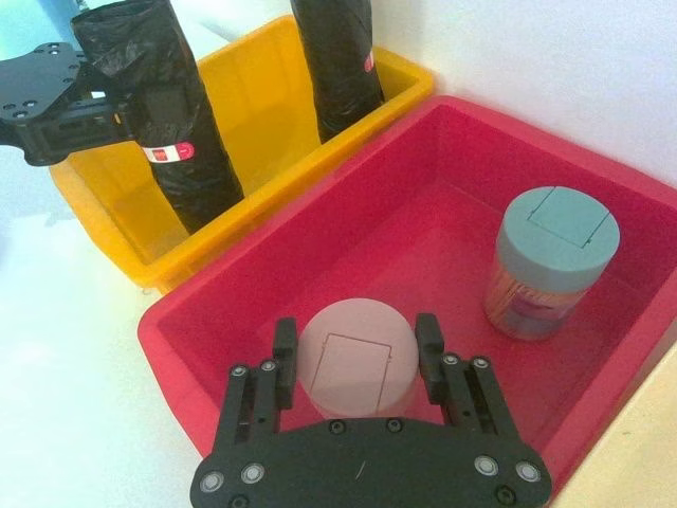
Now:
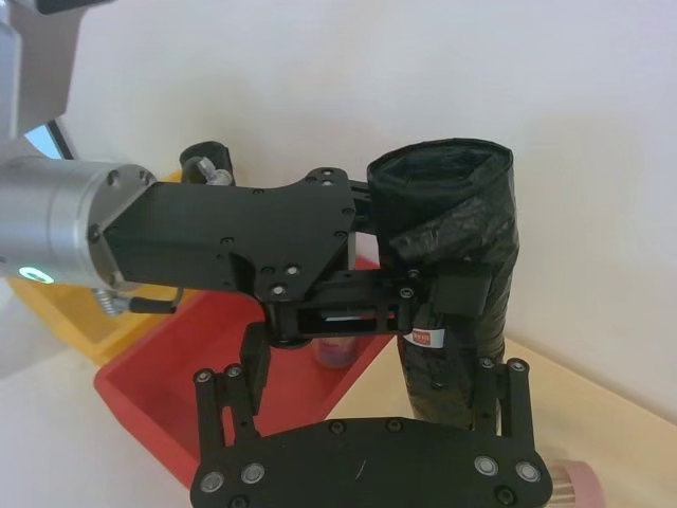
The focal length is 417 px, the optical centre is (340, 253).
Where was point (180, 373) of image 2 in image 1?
[274, 316]
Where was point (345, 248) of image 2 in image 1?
moved
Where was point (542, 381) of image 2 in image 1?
out of view
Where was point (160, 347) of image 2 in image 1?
[243, 279]
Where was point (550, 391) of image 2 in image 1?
out of view
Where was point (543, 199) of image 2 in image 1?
out of view
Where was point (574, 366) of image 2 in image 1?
out of view
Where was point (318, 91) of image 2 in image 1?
out of view
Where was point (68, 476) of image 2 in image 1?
[121, 446]
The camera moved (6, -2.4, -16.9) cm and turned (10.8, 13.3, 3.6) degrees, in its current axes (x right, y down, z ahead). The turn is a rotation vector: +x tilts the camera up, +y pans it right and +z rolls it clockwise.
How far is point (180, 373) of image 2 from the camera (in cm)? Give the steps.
Match in image 1: (274, 316)
Lens distortion: small
Corrected for the turn = (274, 316) rotated by (-10.8, -13.3, -3.6) degrees = (170, 415)
Disparity in y = 415 - 373 = 42 px
Pixels from centre = 415 - 253 = 162 px
Depth = (focal length * move down - pixels from centre * move ahead) / disparity = (417 * (-2.4) - 162 * (-16.9)) / 42 = (-1000.8 - (-2737.8)) / 42 = 1737 / 42 = 41.4 cm
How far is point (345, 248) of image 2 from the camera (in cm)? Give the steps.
Match in image 1: it moved, so can't triangulate
Estimated depth: about 15.6 cm
